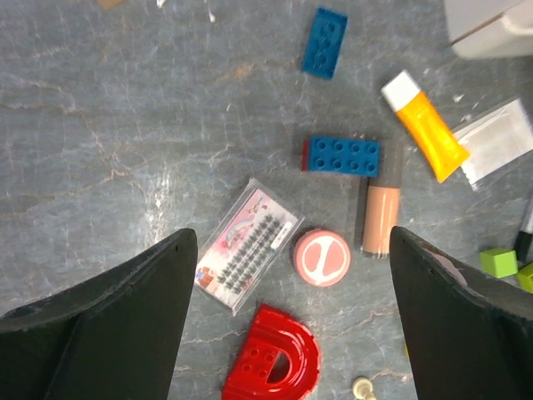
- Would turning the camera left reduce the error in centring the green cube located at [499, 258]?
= no
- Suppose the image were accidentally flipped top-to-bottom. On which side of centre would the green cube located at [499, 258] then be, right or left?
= right
